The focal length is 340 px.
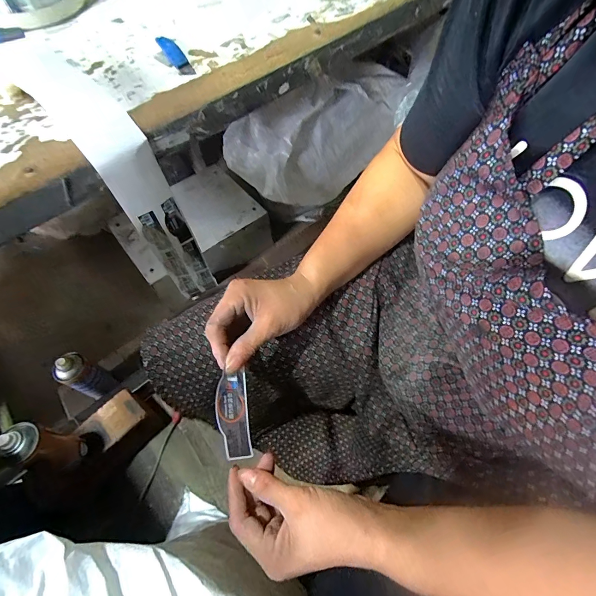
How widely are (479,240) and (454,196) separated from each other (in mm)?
40

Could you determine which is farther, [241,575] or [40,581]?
[241,575]

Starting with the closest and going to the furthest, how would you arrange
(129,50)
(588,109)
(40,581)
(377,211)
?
1. (588,109)
2. (40,581)
3. (377,211)
4. (129,50)

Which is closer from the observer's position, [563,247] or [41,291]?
[563,247]

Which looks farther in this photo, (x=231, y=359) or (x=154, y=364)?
(x=154, y=364)

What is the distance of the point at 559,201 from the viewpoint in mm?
206

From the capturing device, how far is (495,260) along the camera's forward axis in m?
0.23

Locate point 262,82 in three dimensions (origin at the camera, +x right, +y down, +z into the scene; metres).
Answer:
(-0.049, -0.298, 0.474)

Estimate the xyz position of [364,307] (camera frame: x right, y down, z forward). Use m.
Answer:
(0.076, 0.011, 0.394)

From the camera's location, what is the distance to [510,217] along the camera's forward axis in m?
0.23

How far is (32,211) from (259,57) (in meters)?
0.35

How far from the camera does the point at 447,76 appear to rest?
26.9 cm

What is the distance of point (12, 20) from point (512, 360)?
806 millimetres

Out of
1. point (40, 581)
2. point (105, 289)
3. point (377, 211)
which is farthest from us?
point (105, 289)

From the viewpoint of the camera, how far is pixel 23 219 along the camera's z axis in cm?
38.1

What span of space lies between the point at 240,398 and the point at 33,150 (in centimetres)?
36.6

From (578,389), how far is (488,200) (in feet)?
0.42

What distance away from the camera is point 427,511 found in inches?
10.92

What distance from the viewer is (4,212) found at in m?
0.36

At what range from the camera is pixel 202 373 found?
0.39 meters

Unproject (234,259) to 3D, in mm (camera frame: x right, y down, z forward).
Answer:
(-193, -119, 1042)

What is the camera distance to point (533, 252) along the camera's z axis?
21.9cm

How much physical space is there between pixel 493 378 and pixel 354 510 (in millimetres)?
141
